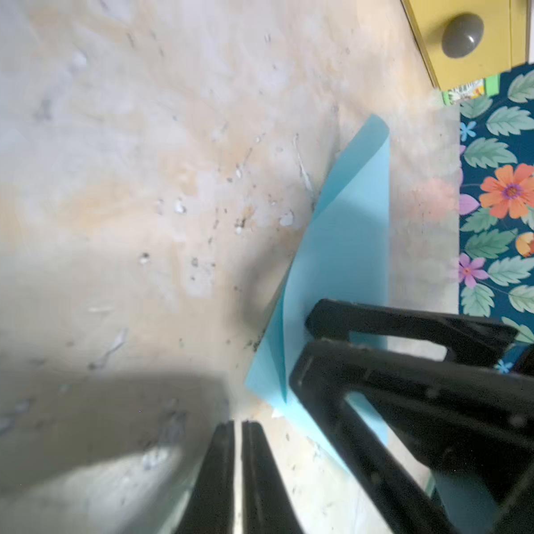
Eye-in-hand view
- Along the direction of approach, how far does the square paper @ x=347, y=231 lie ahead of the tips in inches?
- ~2.9 in.
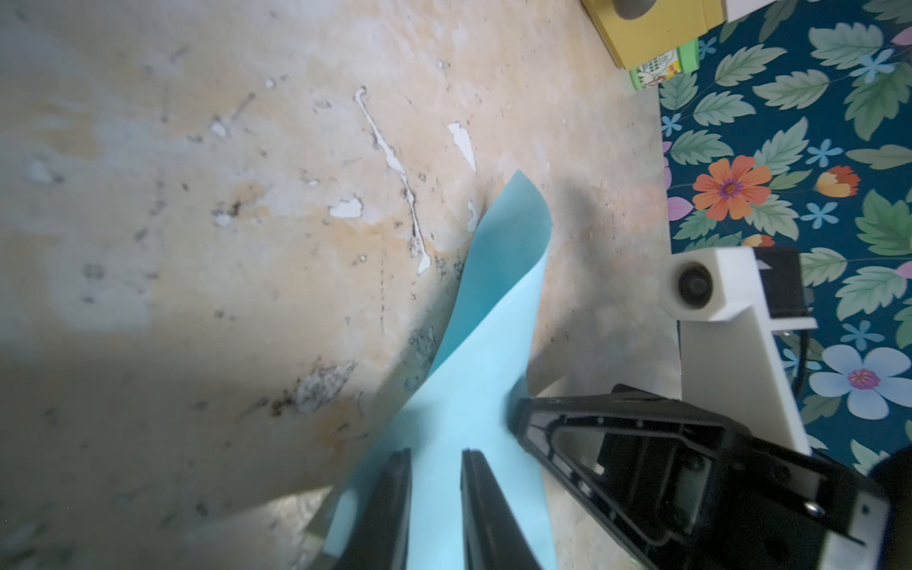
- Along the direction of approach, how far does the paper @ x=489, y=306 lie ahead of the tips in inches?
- ~1.6 in.
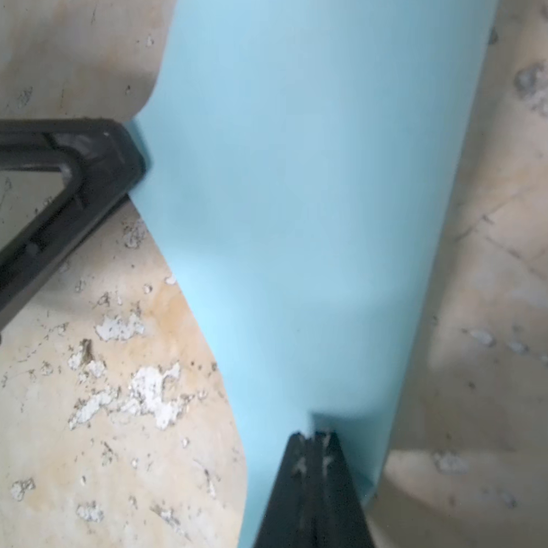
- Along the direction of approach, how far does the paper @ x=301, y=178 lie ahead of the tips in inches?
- ~0.9 in.
